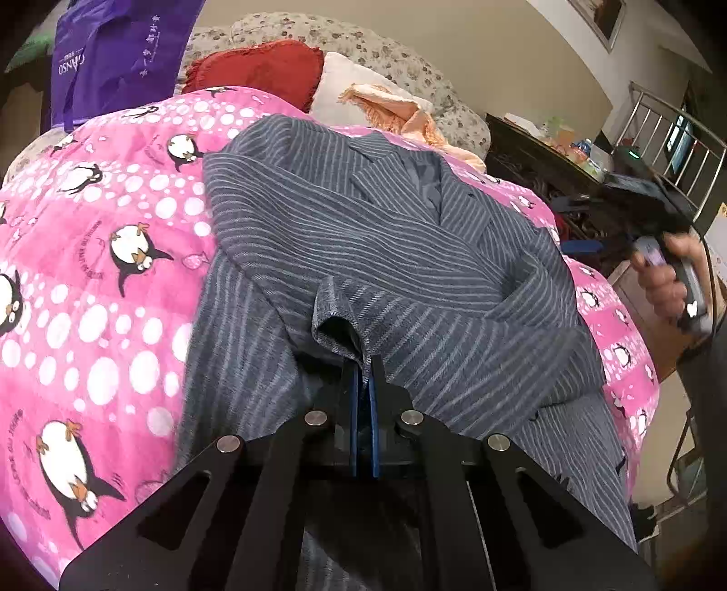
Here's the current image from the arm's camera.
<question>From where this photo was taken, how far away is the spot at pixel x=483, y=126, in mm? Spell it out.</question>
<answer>Nine hundred sixty millimetres.</answer>
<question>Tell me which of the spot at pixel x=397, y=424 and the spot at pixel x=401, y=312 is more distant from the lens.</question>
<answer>The spot at pixel x=401, y=312.</answer>
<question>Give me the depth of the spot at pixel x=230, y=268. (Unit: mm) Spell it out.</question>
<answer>One hundred fifty-four millimetres.</answer>
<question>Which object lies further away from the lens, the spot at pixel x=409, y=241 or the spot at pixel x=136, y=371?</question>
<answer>The spot at pixel x=409, y=241.</answer>
